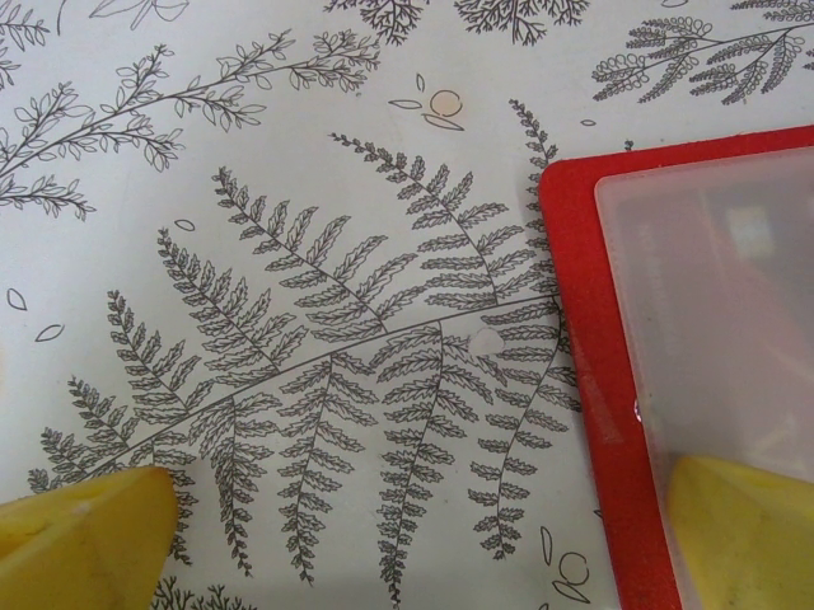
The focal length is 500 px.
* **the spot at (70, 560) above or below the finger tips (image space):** below
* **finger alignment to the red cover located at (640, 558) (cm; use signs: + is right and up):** 4.2, -1.2
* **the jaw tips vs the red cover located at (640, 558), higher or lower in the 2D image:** higher
